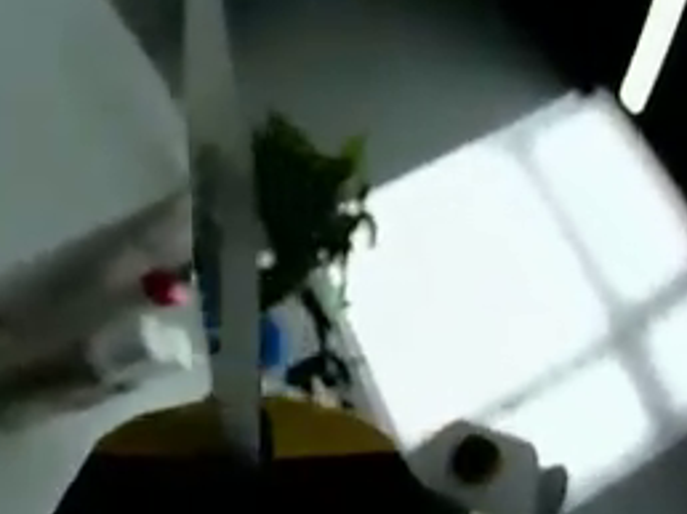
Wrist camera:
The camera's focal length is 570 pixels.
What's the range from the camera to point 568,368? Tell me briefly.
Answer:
Point 568,368 is at a depth of 227 centimeters.
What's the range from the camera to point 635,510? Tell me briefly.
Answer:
Point 635,510 is at a depth of 205 centimeters.
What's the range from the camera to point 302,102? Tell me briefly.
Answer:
Point 302,102 is at a depth of 273 centimeters.
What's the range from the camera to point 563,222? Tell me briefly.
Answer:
Point 563,222 is at a depth of 245 centimeters.
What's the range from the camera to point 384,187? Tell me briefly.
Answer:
Point 384,187 is at a depth of 257 centimeters.
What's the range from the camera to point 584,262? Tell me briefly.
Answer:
Point 584,262 is at a depth of 238 centimeters.
